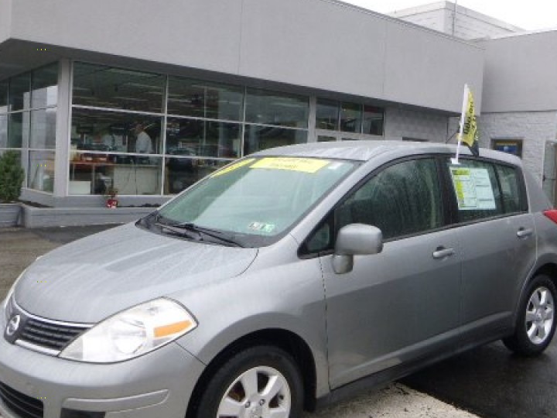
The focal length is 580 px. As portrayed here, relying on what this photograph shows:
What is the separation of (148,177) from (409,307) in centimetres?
1015

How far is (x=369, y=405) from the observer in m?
3.79

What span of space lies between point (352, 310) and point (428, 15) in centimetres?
2218

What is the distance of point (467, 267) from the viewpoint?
157 inches

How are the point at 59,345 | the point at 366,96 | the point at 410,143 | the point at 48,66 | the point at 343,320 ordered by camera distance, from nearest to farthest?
the point at 59,345 → the point at 343,320 → the point at 410,143 → the point at 48,66 → the point at 366,96

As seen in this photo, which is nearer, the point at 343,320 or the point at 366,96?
the point at 343,320

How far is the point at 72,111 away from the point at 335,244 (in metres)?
9.81

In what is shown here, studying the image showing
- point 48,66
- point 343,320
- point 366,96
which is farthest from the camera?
point 366,96

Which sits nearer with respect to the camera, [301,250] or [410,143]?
[301,250]

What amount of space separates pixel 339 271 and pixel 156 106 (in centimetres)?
1040

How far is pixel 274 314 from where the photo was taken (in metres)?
2.89

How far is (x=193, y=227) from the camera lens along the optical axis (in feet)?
11.8

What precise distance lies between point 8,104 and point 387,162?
13.8 metres

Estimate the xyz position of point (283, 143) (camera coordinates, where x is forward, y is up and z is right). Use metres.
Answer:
(15.27, 1.74, 0.13)

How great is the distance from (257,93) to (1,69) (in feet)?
20.2

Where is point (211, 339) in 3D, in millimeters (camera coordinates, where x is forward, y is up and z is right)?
(2666, -596, -307)

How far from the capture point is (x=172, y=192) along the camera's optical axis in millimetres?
13401

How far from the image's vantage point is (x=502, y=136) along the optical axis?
19.6 m

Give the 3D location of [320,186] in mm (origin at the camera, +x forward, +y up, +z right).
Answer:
(3544, 141, 259)

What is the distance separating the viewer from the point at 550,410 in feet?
12.5

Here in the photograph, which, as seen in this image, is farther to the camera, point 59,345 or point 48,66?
point 48,66

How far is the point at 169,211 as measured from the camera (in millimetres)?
4112

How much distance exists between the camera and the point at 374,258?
135 inches
